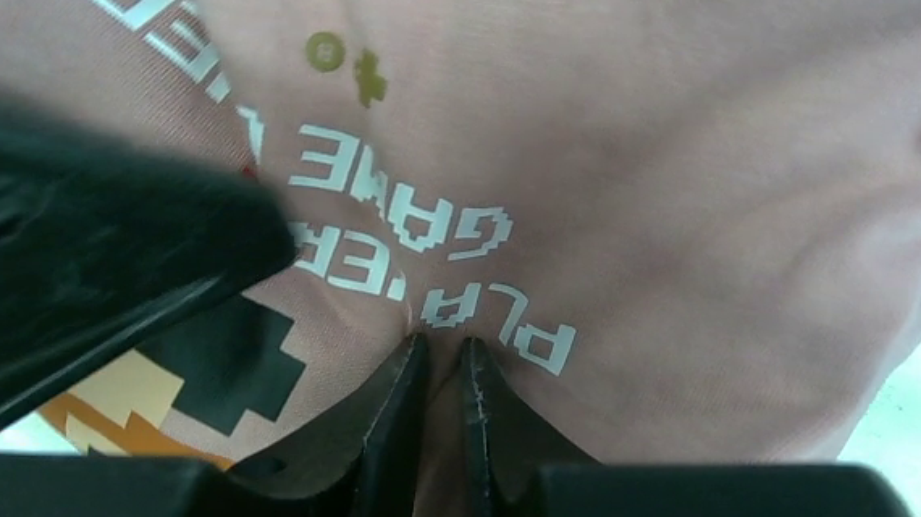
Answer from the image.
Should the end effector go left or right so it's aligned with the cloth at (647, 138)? right
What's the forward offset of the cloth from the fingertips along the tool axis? 19 mm
